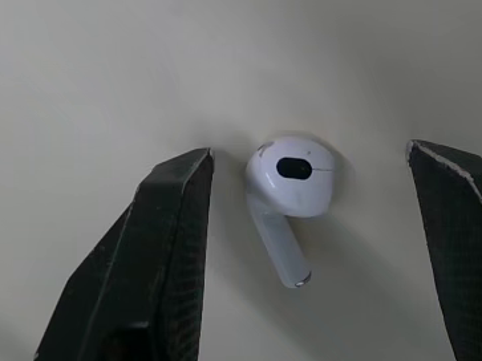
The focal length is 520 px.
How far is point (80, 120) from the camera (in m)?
0.105
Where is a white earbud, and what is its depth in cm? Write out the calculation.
Pixel: (290, 169)
Edge pixels: (290, 137), (290, 287)
Span in the image = 287 - 137 = 150 px
Actual span ~ 3.1 cm
Depth = focal length * actual span / span in the image = 520 * 3.1 / 150 = 10.7 cm
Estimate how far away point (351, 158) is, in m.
0.102
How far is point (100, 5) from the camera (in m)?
0.101
